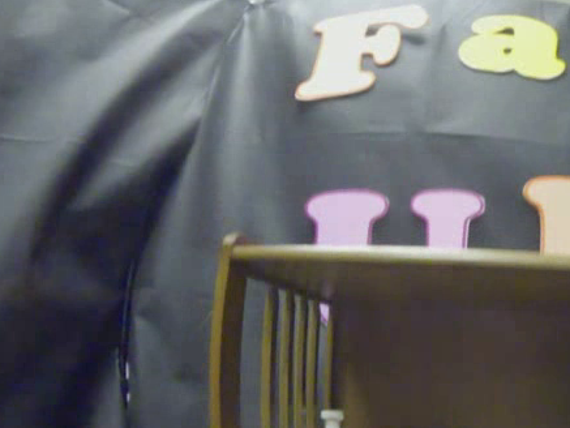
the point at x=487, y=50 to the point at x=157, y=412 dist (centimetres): 108.1
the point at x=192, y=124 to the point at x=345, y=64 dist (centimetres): 35.8
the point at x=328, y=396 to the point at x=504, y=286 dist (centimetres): 35.7
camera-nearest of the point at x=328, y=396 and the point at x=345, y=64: point at x=328, y=396
